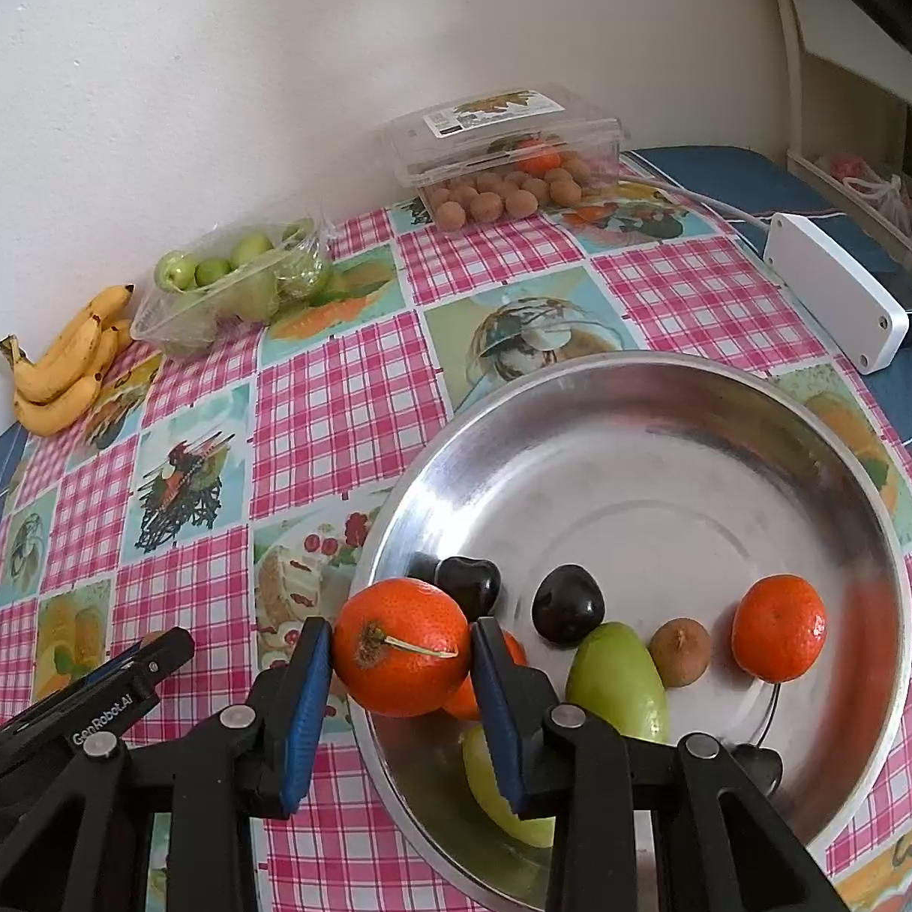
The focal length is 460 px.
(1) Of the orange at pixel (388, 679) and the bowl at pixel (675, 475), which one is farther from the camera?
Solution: bowl
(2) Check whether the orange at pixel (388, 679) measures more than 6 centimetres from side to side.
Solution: nope
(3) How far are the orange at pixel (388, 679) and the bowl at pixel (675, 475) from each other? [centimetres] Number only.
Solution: 16.0
